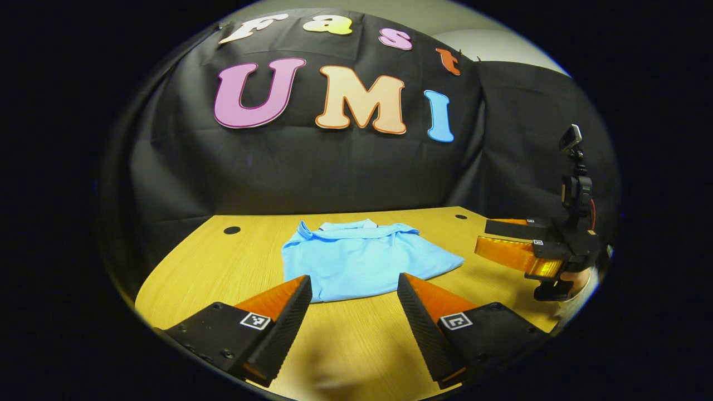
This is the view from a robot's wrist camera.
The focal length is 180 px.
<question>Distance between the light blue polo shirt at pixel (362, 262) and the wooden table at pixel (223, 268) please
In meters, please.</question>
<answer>0.282 m</answer>
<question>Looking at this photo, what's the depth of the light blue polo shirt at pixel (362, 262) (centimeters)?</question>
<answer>32.7 cm</answer>
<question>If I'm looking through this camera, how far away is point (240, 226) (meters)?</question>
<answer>0.438 m</answer>
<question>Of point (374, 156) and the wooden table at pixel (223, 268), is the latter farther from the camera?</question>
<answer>No</answer>
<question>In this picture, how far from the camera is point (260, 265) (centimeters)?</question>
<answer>28.9 cm</answer>
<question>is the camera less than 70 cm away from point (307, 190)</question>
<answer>Yes</answer>
